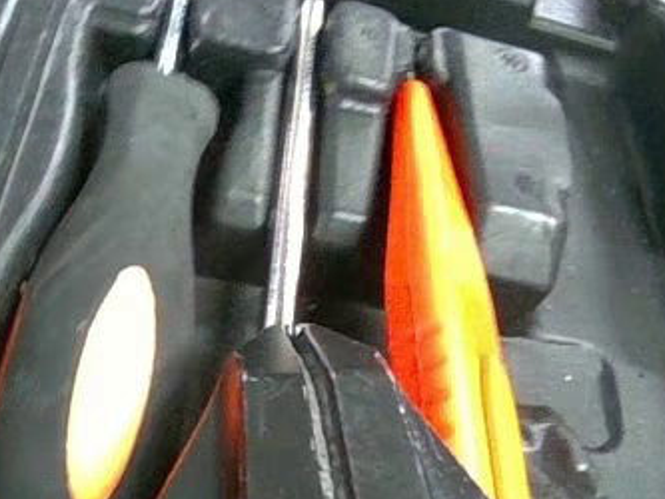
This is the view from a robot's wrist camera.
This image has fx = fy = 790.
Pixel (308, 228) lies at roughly 11.6 cm from the camera.
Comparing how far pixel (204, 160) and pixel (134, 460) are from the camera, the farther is pixel (204, 160).
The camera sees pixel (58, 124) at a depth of 10.6 cm.
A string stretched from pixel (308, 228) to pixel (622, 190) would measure 8.0 cm.
